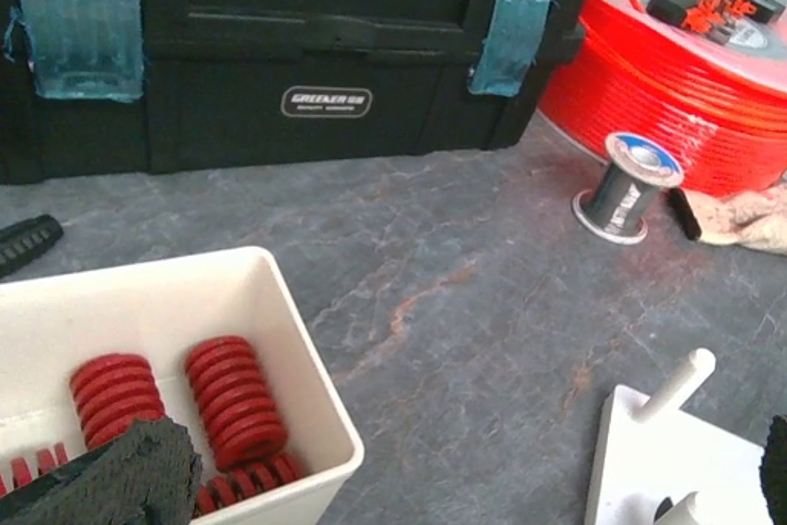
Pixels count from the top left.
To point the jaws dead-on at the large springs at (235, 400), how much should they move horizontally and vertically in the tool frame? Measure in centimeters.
Move 10.6 centimeters to the left and 8.5 centimeters down.
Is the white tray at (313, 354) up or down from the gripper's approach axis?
In the gripper's own frame, the vertical direction toward the white tray at (313, 354) is down.
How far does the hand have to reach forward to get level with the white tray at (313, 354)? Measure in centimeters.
Around 11.8 centimeters to go.
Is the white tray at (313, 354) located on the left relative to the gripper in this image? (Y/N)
Y.
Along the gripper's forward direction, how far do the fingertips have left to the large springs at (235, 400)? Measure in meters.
Looks like 0.127 meters.
